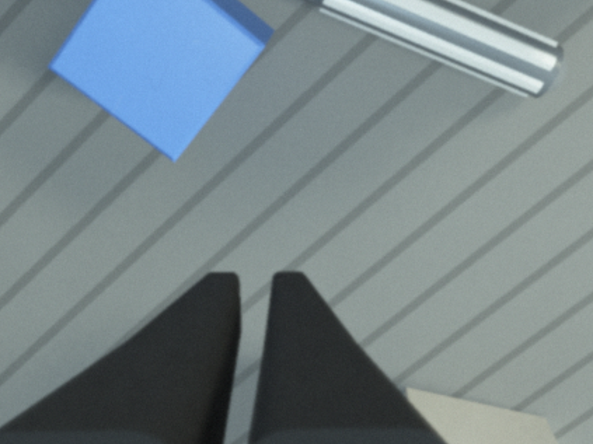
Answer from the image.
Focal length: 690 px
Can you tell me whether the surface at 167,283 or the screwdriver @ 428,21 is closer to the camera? The screwdriver @ 428,21
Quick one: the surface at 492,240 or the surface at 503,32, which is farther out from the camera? The surface at 492,240
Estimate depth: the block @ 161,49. 142 mm
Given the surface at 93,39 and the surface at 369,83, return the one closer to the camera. The surface at 93,39
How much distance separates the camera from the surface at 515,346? 202 mm
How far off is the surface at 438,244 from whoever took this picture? 191 mm
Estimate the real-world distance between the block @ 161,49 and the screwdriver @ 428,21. 60 mm
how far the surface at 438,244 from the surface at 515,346 41 mm
